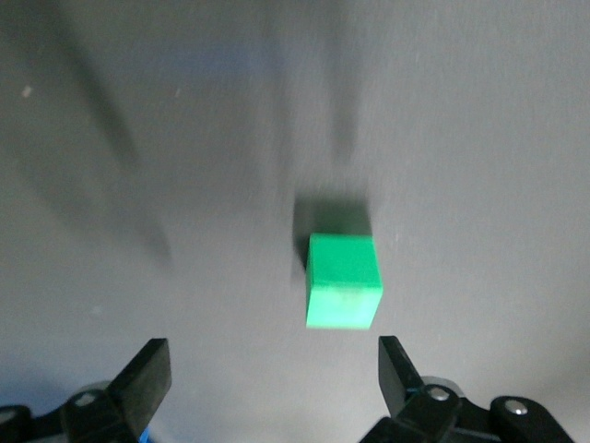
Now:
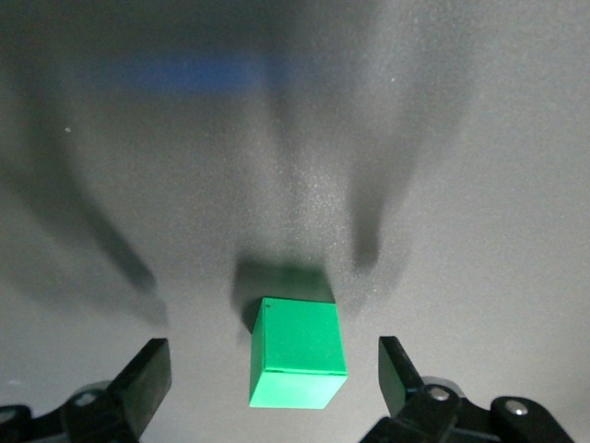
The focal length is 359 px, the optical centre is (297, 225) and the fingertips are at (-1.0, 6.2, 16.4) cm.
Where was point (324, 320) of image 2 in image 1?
[362, 250]
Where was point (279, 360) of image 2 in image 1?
[326, 284]
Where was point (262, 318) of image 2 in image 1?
[310, 253]
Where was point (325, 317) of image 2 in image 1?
[363, 250]
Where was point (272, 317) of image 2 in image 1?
[318, 252]
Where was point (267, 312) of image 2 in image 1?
[315, 247]
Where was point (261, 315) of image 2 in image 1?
[310, 246]
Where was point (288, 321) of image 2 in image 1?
[331, 255]
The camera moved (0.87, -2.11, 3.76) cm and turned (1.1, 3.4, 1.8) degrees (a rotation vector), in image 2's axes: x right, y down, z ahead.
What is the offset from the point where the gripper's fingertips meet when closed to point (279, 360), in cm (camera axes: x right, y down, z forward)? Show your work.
Same point in image 1: (326, 284)
Lens distortion: small
Without the rotation = (326, 284) rotated by (-1.1, -3.4, -1.8) degrees = (307, 290)
Disparity in y = 290 - 360 = -70 px
Pixels from centre = 290 - 225 = 65 px
Depth = (focal length · move down - pixels from centre · move ahead) / disparity = (359 · (-2.11) - 65 · 3.76) / (-70) = (-757.49 - 244.4) / (-70) = -1001.89 / (-70) = 14.3 cm
Right of the camera = (x - centre x) · depth / focal length = (279 - 297) · 14.3 / 359 = -0.7 cm
Down from the camera = (y - centre y) · depth / focal length = (360 - 225) · 14.3 / 359 = 5.4 cm
From the fingertips = (right, down, depth) - fingertips = (-0.7, 5.4, 14.3) - (-1.0, 6.2, 16.4) = (0.3, -0.8, -2.1) cm
Is that point where the fingertips would close? maybe
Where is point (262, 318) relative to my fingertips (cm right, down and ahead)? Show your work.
Same point in image 1: (310, 253)
Lens distortion: small
Without the rotation = (310, 253) rotated by (-1.1, -3.4, -1.8) degrees = (290, 260)
Disparity in y = 260 - 318 = -58 px
Pixels from centre = 260 - 225 = 35 px
Depth = (focal length · move down - pixels from centre · move ahead) / disparity = (359 · (-2.11) - 35 · 3.76) / (-58) = (-757.49 - 131.6) / (-58) = -889.09 / (-58) = 15.3 cm
Right of the camera = (x - centre x) · depth / focal length = (262 - 297) · 15.3 / 359 = -1.5 cm
Down from the camera = (y - centre y) · depth / focal length = (318 - 225) · 15.3 / 359 = 4.0 cm
From the fingertips = (right, down, depth) - fingertips = (-1.5, 4.0, 15.3) - (-1.0, 6.2, 16.4) = (-0.5, -2.2, -1.1) cm
Is that point where the fingertips would close? no
